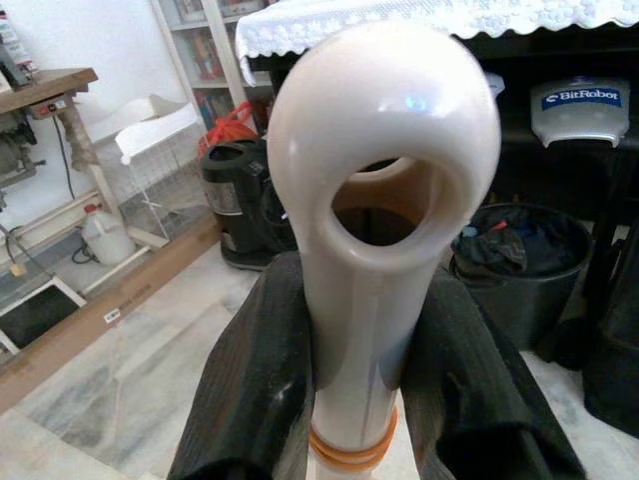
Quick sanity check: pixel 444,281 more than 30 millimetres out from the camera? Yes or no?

Yes.

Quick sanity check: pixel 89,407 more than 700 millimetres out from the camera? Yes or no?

Yes.

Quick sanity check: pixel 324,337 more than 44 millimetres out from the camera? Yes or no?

Yes.

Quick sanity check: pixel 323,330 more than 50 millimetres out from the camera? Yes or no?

Yes.

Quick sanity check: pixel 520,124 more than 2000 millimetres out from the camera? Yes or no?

No.

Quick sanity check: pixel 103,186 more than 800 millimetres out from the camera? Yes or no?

Yes.

